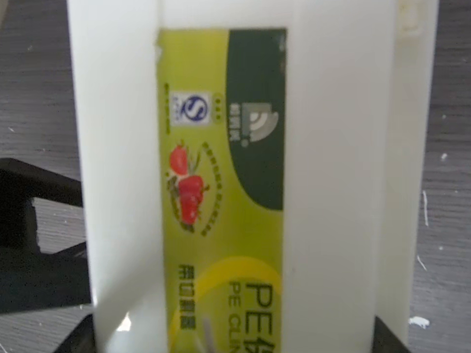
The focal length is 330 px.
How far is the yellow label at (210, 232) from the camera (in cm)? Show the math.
Physical span ≈ 2.7 cm
Opposite edges: (163, 232), (282, 232)
Span in the image = 282 - 163 = 119 px
Distance from the camera = focal length * physical span / span in the image = 330 * 2.7 / 119 = 7.5 cm
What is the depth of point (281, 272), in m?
0.077
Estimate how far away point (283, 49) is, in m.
0.069
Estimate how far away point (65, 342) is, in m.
0.078
